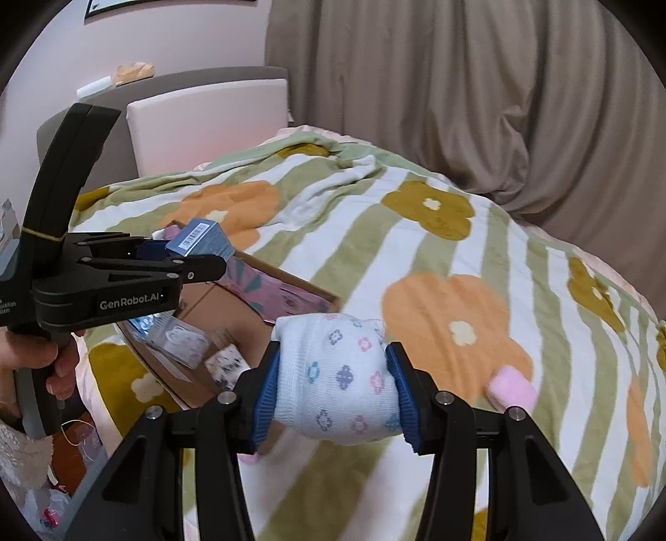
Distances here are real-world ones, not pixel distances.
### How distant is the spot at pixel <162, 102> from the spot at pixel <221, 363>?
0.789 meters.

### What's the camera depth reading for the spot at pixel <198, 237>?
0.172 meters.

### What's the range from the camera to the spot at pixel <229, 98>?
0.668 meters.

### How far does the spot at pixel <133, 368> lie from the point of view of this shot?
0.268 meters.

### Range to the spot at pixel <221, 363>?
0.278 meters.

